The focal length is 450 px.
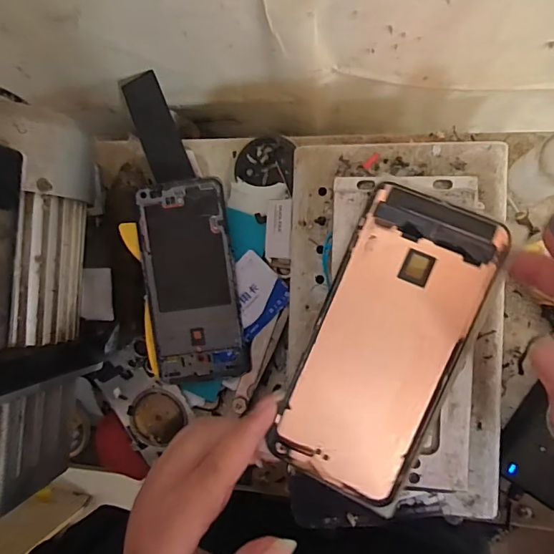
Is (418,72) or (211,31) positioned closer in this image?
(211,31)

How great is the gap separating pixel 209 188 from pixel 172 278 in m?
0.079

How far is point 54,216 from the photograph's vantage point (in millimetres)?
315

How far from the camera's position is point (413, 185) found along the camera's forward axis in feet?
0.791

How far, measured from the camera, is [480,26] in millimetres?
316

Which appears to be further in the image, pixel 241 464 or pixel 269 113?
pixel 269 113

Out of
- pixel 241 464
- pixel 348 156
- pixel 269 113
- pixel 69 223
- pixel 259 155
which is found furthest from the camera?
pixel 269 113

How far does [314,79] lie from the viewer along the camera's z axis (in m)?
0.395

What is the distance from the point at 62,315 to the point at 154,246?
0.087 metres

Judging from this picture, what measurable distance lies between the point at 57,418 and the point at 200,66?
1.020ft

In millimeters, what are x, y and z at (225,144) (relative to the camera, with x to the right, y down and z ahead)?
(-45, -116, 393)

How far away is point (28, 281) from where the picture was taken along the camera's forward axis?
30.3 centimetres

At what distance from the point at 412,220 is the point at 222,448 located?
15.7 centimetres

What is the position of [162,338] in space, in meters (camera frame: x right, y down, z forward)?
(-0.095, 0.051, 0.370)

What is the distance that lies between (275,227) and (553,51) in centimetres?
25.0

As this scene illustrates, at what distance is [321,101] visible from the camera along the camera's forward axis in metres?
0.441

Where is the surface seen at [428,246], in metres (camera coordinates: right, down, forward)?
(0.079, -0.016, 0.235)

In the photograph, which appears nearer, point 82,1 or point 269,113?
point 82,1

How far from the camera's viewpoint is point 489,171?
282mm

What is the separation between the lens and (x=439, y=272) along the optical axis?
0.769ft

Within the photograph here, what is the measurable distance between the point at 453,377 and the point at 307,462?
0.091 m

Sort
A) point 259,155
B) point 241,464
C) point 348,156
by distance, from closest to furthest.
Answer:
point 241,464 < point 348,156 < point 259,155

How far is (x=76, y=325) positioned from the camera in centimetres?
34.5
